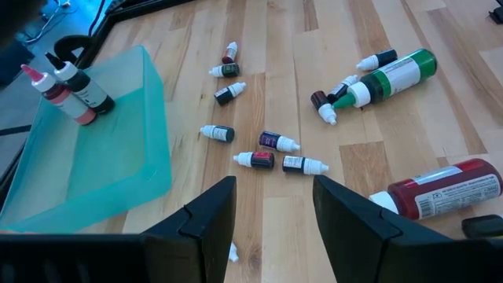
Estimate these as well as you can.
As pictured, are the gripper fingers to the right or the left of the pink bottle at 56,93?
[1] right [2] left
-> [1] right
Given that the pink bottle at 56,93 won't move, must the red bottle at 464,184 go left or right to reach it?
[1] right [2] left
-> [2] left
Toward the pink bottle at 56,93: does the red bottle at 464,184 go closer to the camera or farther from the camera?
[1] farther [2] closer
-> [1] farther
